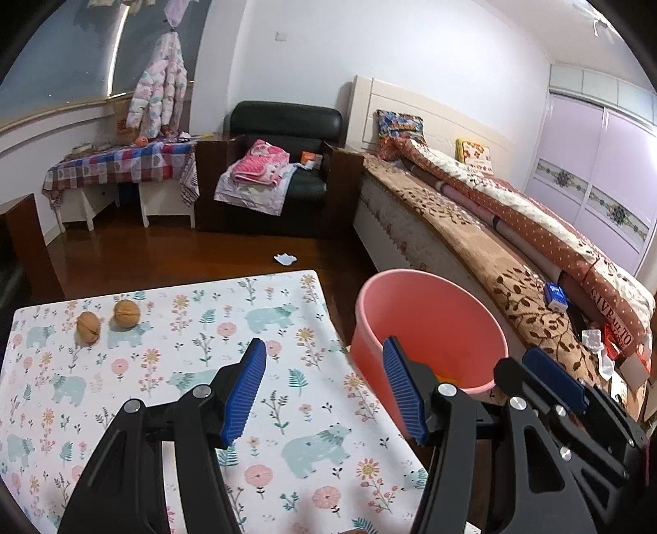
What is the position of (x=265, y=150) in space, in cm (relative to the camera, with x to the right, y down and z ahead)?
(-36.3, -76.2, 134.1)

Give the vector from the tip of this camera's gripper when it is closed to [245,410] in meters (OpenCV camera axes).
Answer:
(-0.030, 0.014, -0.050)

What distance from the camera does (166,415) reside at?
63 millimetres

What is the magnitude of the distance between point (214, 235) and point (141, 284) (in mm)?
547

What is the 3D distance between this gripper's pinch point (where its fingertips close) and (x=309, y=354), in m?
0.150

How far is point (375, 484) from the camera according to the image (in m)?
0.161

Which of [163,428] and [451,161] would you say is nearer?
[163,428]

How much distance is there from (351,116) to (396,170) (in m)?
0.696

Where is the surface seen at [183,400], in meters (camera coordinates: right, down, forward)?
(-0.046, 0.040, 0.066)

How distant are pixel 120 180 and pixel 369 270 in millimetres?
1579

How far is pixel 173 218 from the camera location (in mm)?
1454

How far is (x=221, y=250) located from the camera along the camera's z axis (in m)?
1.258

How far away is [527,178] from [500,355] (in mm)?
3127

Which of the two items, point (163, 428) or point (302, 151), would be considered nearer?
point (163, 428)

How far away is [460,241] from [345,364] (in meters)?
0.547

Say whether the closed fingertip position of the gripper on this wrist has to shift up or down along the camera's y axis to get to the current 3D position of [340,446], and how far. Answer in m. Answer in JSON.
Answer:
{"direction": "down", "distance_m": 0.115}

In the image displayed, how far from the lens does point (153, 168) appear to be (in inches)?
42.13

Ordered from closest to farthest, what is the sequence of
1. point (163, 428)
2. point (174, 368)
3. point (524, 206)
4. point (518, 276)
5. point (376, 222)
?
point (163, 428), point (174, 368), point (518, 276), point (524, 206), point (376, 222)

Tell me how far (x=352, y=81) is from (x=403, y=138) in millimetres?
683

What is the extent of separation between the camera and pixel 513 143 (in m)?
1.848

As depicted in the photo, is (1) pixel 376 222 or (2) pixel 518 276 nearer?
(2) pixel 518 276

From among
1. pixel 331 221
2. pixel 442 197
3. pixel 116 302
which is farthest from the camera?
pixel 331 221

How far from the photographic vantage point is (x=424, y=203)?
33.53 inches

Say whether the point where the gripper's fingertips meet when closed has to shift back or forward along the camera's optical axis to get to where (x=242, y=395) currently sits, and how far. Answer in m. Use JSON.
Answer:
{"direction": "back", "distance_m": 0.049}

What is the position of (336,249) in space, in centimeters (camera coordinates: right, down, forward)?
(5.5, -16.3, 144.0)

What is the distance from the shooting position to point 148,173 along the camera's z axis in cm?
108.2

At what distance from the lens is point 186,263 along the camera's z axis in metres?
1.132
